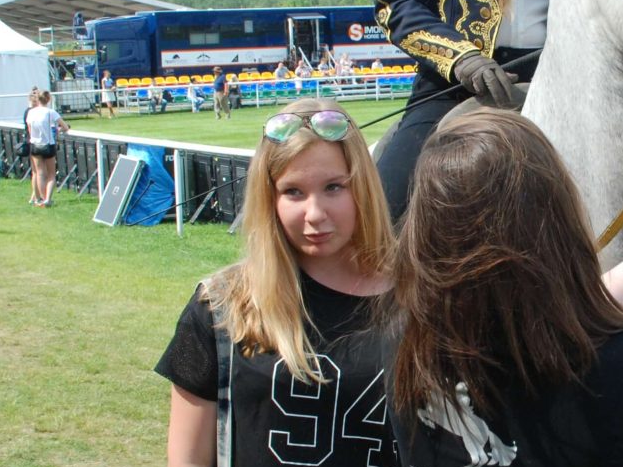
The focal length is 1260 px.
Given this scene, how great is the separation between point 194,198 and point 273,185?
36.1ft

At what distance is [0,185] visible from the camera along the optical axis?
21.6 meters

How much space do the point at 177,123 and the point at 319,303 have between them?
105 feet

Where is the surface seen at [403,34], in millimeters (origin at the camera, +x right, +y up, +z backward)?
(252, 544, -3459)

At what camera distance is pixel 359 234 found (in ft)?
8.06

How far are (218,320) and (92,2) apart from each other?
50.7 m

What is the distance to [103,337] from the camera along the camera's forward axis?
377 inches

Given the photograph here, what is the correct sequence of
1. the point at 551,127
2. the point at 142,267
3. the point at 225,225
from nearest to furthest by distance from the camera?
the point at 551,127, the point at 142,267, the point at 225,225

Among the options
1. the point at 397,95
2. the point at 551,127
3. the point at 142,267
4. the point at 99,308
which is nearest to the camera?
the point at 551,127

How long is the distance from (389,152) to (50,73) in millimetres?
36169

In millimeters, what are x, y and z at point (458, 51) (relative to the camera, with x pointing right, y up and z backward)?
(376, 467, -3222)

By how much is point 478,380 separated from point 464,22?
1627 mm

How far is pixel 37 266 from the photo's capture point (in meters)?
13.1

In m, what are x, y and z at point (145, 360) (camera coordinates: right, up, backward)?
(-1.11, -0.86, -8.83)

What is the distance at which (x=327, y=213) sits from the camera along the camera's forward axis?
238 cm

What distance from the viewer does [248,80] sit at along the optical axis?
4319cm

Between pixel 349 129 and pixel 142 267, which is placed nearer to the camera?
pixel 349 129

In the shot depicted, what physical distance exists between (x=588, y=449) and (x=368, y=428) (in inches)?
20.0

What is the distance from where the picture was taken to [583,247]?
196cm

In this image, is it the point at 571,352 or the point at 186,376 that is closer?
the point at 571,352

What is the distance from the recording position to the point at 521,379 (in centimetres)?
194

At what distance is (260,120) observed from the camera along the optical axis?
32.9 meters

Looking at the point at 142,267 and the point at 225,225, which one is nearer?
the point at 142,267
